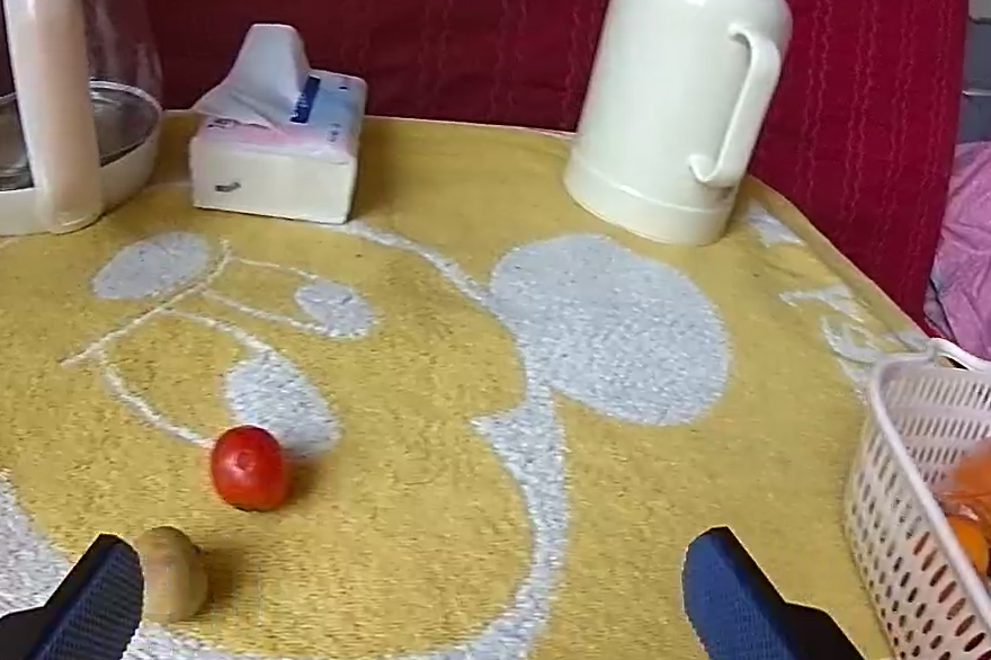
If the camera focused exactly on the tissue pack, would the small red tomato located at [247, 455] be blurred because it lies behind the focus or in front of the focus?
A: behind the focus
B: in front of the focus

B

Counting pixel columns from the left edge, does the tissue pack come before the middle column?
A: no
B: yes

B

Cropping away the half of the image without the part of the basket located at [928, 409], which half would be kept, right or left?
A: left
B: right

B

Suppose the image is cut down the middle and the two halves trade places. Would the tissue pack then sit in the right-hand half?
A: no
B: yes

B

